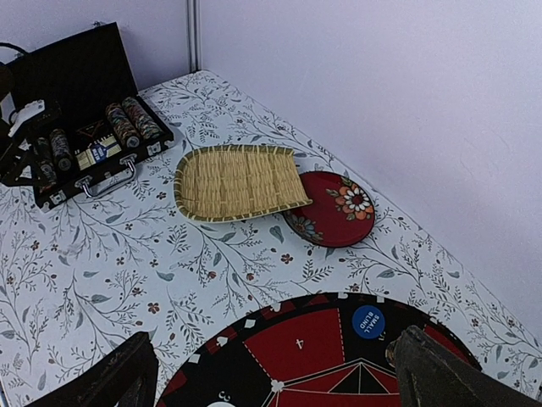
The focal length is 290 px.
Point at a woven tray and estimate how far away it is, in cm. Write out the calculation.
Pixel: (224, 182)
Opposite edges: (173, 191), (295, 171)
Size in the image = sqrt((295 - 173)^2 + (191 - 171)^2) = 124 px
Real size: about 20.5 cm
Distance from the camera = focal length * real size / size in the image = 290 * 20.5 / 124 = 47.9 cm
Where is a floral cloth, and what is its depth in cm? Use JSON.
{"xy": [110, 267], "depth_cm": 37.1}
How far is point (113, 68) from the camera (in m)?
0.562
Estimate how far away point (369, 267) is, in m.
0.413
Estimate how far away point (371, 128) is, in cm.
46.6
